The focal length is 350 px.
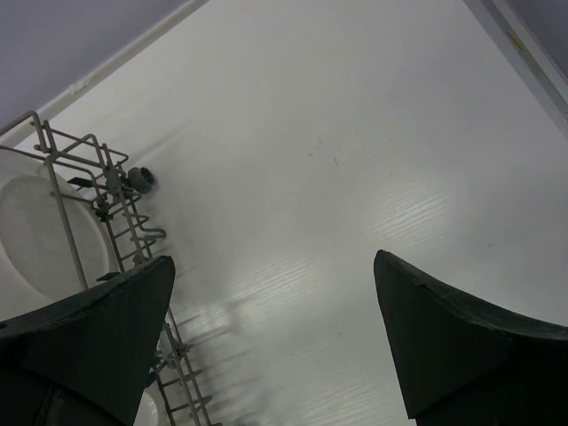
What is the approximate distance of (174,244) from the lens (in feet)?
1.455

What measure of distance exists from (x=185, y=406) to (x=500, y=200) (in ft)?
1.340

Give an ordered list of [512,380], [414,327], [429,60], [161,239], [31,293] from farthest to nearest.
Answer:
[161,239] > [429,60] > [31,293] > [414,327] > [512,380]

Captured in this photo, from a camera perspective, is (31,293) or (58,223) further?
(58,223)

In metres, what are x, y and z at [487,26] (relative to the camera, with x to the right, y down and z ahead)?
(0.218, -0.204, 0.373)

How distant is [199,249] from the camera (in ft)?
1.418

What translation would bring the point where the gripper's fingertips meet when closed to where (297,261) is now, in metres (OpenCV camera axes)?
(0.019, 0.032, 0.246)

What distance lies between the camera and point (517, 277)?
0.330 metres

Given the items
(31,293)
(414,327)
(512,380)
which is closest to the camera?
(512,380)

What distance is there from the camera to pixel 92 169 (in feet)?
1.588

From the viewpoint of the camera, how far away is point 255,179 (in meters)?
0.423

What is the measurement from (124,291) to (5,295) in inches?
9.10

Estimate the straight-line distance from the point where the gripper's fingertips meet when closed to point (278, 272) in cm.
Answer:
25.5

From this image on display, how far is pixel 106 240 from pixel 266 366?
0.755 feet

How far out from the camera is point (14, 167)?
32.1cm

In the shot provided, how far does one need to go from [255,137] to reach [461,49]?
248 mm

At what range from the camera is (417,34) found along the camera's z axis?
38.9 cm

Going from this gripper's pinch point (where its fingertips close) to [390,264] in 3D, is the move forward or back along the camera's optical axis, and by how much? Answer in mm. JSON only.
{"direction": "back", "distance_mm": 22}

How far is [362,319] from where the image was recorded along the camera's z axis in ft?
1.204

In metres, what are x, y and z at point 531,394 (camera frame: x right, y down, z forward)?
(0.040, 0.030, 0.057)

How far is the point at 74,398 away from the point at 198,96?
1.430ft

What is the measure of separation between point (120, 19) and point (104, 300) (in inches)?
19.89

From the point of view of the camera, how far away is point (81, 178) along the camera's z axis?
16.82 inches

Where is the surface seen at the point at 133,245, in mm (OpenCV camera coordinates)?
(-200, 39, 459)

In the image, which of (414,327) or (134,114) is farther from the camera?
(134,114)

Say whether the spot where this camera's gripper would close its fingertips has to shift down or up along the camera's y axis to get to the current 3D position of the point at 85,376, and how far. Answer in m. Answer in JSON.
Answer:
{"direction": "down", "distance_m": 0.020}

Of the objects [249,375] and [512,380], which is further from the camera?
[249,375]
